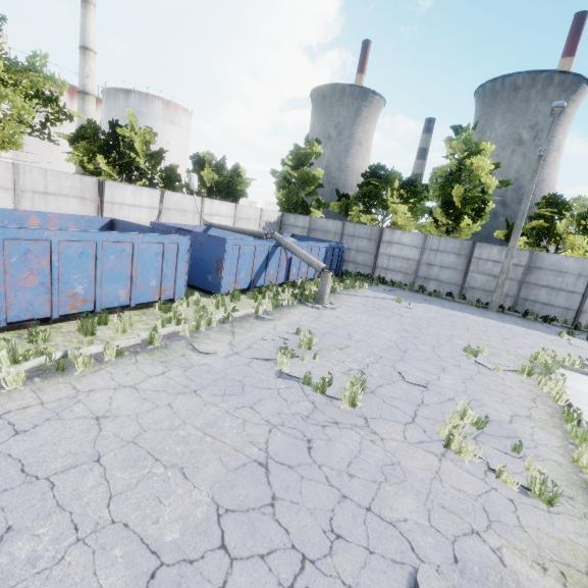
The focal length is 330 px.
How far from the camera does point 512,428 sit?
6.50m

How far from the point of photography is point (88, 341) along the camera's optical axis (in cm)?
703

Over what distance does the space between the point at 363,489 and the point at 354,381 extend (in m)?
2.25

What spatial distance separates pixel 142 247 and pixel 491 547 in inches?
373

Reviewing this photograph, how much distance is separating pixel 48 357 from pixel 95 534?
4.08 m

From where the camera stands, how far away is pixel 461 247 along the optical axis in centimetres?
2080

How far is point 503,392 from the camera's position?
27.1ft

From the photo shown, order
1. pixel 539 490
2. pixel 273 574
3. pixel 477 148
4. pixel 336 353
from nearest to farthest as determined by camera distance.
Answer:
1. pixel 273 574
2. pixel 539 490
3. pixel 336 353
4. pixel 477 148

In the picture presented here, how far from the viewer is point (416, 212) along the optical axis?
80.3 feet

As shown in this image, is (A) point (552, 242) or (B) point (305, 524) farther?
(A) point (552, 242)

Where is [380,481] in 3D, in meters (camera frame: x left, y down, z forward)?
(-1.21, 2.64, 4.61)

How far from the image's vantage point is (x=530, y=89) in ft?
251

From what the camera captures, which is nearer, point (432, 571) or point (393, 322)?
point (432, 571)

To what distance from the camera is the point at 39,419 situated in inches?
182

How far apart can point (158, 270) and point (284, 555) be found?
8311 millimetres

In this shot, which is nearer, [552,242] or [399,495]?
[399,495]

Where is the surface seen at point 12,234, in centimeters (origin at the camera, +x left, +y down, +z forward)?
(575, -120, 652)

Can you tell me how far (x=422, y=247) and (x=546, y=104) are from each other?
8402cm

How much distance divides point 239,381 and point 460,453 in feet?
13.5

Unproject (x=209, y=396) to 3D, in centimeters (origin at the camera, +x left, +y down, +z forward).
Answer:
(155, 188, 591)

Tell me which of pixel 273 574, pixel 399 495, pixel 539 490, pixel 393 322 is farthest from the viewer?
pixel 393 322

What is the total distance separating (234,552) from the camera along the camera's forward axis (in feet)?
10.8

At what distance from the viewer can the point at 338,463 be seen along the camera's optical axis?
4.82 metres
